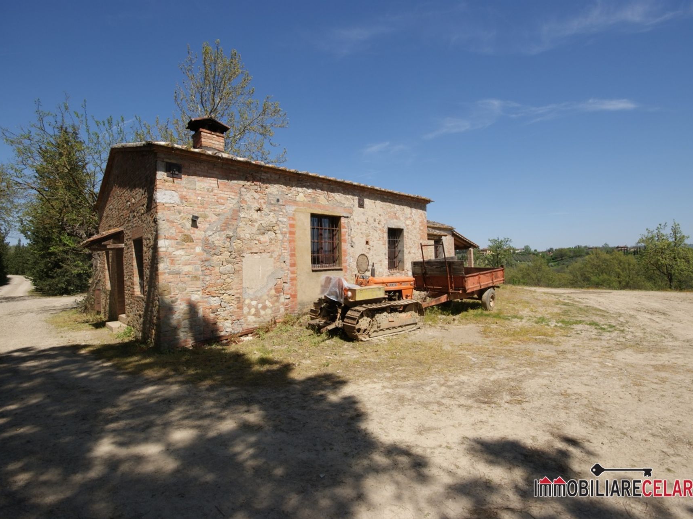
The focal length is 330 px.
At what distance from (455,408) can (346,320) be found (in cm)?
372

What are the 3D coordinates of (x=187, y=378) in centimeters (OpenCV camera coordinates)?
(-270, 203, 557)

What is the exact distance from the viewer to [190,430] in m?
3.75

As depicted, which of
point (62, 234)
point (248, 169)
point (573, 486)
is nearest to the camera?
point (573, 486)

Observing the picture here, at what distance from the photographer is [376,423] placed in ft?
12.4

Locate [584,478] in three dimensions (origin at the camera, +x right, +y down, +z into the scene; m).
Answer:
(2.04, 1.88, 2.75)

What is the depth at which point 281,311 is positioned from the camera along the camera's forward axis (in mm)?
8823

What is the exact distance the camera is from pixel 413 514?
93.9 inches

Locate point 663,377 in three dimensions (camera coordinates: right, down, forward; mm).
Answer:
(4959, 1842, 4994)

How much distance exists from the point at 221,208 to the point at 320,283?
349cm

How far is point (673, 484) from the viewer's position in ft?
8.71

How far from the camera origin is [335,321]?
804 cm

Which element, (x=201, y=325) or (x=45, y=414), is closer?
(x=45, y=414)

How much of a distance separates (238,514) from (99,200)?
13.6 metres

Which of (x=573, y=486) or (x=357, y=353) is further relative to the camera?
(x=357, y=353)

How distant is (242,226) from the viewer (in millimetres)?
8167

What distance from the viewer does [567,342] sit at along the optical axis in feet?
23.6

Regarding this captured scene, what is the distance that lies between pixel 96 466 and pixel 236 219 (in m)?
5.80

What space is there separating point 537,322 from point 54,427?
34.3 ft

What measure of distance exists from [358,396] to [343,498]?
80.2 inches

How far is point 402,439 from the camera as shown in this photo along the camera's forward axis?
342 centimetres

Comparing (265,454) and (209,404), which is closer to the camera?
(265,454)

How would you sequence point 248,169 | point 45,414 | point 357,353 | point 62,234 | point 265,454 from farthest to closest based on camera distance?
point 62,234 > point 248,169 > point 357,353 > point 45,414 > point 265,454
